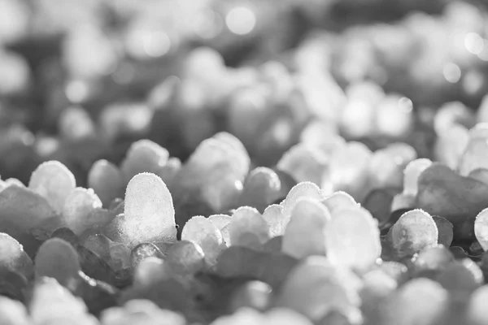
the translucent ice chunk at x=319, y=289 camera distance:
248 mm
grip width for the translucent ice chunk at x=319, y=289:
16 mm
